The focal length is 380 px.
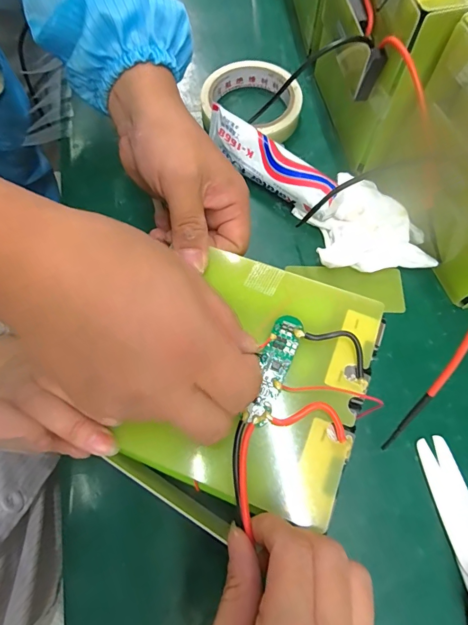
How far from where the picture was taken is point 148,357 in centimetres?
15.0

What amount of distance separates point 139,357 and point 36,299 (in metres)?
0.048

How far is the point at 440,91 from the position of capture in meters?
0.253

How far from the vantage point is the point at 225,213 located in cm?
26.5

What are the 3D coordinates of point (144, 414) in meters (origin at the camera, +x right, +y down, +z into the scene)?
(-0.039, 0.044, 0.164)

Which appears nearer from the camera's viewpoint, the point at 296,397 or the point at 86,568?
the point at 296,397

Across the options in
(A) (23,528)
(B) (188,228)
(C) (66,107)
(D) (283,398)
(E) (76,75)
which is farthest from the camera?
(C) (66,107)

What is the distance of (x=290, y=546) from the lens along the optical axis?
15.7cm

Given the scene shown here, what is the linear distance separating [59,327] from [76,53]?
195 millimetres

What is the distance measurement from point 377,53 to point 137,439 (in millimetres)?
301

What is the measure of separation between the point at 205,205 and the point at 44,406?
6.19 inches

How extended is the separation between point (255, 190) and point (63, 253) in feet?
0.791

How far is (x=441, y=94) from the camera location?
252 millimetres

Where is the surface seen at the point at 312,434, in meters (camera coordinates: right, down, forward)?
(0.043, 0.066, 0.207)

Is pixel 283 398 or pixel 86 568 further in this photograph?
pixel 86 568

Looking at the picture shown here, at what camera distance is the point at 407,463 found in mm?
269

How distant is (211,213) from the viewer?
0.270m

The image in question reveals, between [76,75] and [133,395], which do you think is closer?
[133,395]

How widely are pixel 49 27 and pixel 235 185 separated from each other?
0.535 ft

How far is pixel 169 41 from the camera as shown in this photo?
252 mm

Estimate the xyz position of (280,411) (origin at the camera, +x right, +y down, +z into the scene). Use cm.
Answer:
(2.6, 5.4, 20.9)

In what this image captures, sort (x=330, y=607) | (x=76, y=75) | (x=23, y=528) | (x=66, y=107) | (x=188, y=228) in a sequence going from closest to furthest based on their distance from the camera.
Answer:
(x=330, y=607), (x=188, y=228), (x=76, y=75), (x=23, y=528), (x=66, y=107)

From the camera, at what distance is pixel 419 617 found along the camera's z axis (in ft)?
0.770
